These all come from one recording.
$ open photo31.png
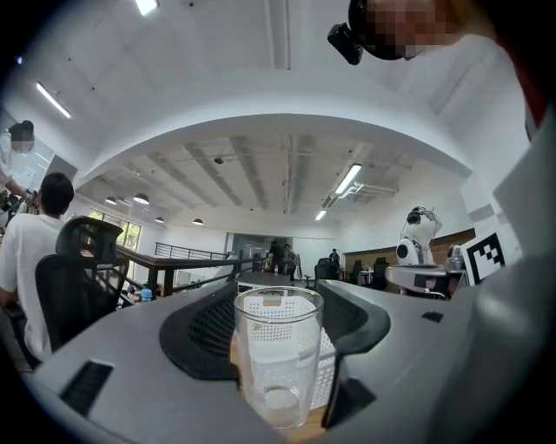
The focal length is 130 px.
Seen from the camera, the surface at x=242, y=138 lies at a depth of 2.75 m.
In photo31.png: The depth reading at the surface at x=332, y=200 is 3.74 m.
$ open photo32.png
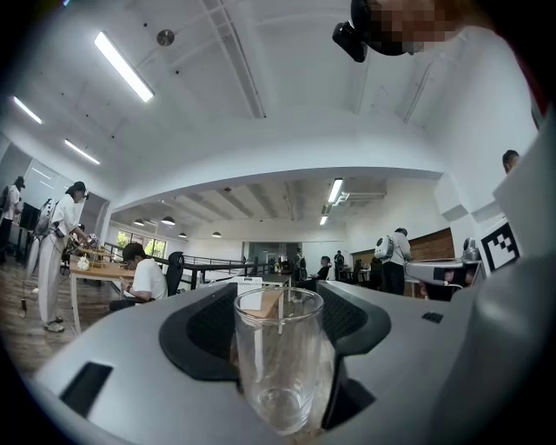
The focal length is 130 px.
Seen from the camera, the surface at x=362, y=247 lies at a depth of 4.76 m.
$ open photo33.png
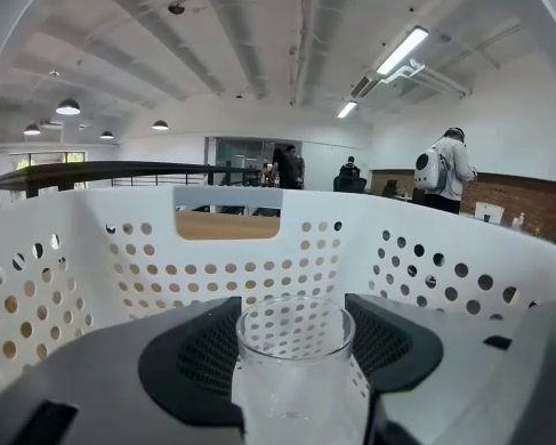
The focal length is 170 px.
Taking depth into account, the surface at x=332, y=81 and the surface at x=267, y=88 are 2.12 m apart.
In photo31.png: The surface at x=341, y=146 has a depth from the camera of 2.57 m.
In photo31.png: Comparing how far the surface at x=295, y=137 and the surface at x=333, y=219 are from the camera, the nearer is the surface at x=295, y=137.
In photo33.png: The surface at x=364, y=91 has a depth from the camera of 2.63 m.
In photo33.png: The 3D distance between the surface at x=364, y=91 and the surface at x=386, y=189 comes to 2.22 m.
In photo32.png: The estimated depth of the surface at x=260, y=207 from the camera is 6.64 m.
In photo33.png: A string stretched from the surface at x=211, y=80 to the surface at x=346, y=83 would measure 3.95 m.
